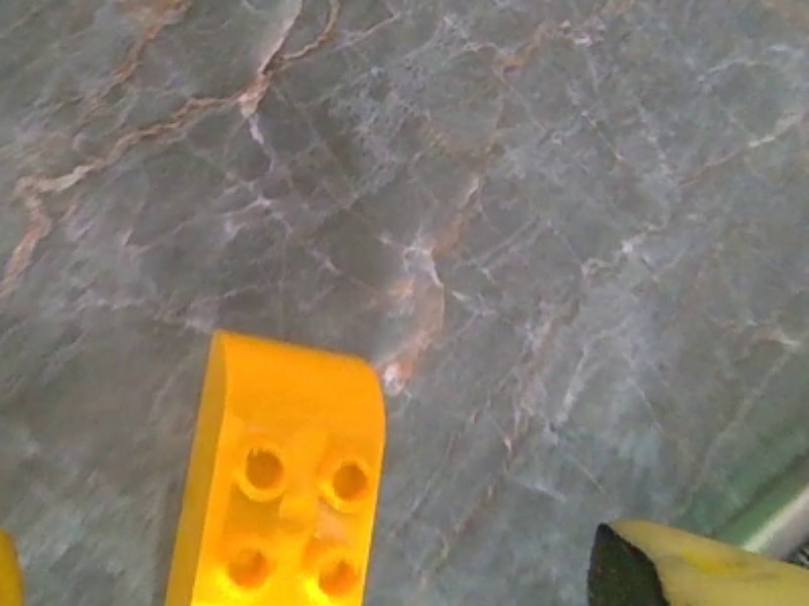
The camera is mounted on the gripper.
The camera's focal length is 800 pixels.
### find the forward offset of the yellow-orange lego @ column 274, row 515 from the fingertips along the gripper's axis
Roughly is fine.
4cm

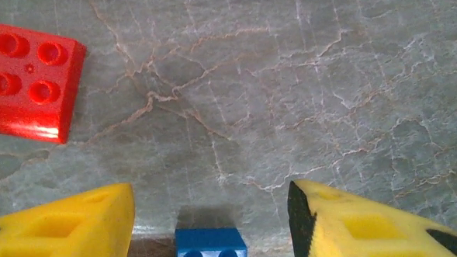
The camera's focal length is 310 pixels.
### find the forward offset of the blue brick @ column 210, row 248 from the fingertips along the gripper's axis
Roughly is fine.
2cm

